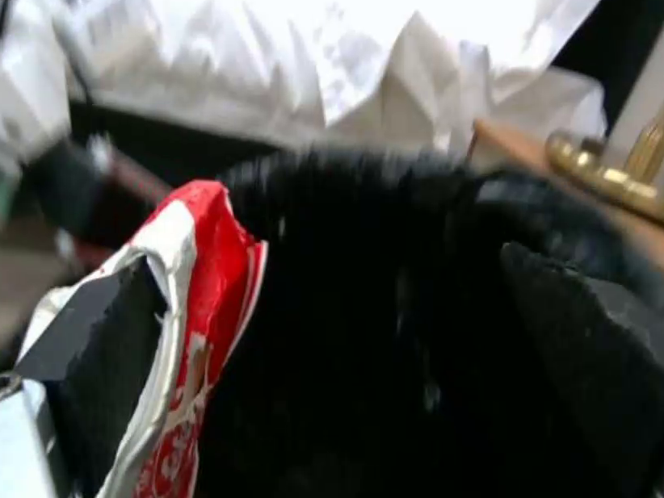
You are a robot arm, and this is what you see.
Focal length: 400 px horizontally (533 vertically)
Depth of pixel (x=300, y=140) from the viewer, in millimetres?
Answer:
659 millimetres
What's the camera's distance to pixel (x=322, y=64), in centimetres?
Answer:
60.0 centimetres
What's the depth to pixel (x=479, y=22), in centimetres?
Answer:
77.8 centimetres
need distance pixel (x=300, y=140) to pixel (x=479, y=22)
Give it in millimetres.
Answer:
407 millimetres
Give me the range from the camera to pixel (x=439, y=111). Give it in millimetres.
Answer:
621 millimetres
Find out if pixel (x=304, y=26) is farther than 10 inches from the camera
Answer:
yes
